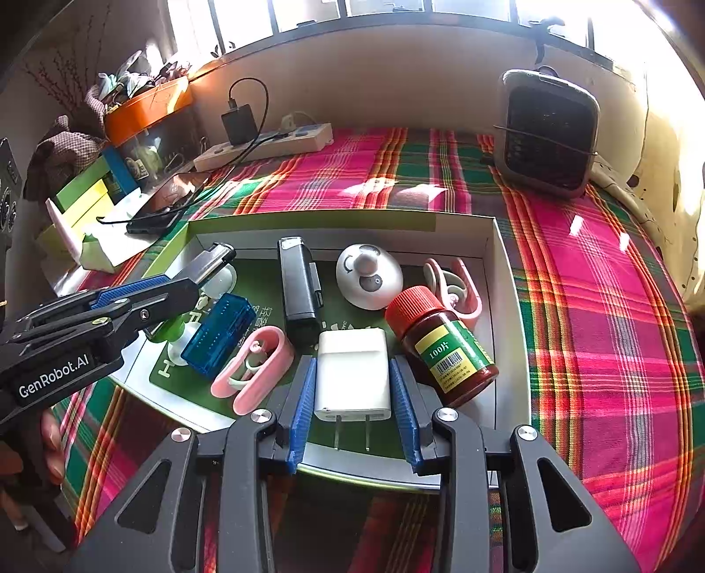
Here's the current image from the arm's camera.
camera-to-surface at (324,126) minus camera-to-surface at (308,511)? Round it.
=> The surface at (324,126) sits deeper in the scene than the surface at (308,511), by 27 cm.
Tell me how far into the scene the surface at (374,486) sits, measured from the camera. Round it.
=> From the lens, the surface at (374,486) is about 7 cm away.
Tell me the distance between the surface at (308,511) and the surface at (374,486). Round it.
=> The real-world distance between the surface at (308,511) and the surface at (374,486) is approximately 5 cm.
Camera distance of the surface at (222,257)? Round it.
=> In this image, the depth of the surface at (222,257) is roughly 16 cm.
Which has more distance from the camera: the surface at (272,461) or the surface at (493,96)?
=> In terms of distance to the camera, between the surface at (493,96) and the surface at (272,461) the larger belongs to the surface at (493,96).
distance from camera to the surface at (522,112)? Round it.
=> The depth of the surface at (522,112) is 18 cm.
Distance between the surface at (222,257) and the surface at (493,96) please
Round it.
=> The real-world distance between the surface at (222,257) and the surface at (493,96) is approximately 45 cm.
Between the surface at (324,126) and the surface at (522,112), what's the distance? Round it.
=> Straight-line distance, the surface at (324,126) to the surface at (522,112): 29 cm.
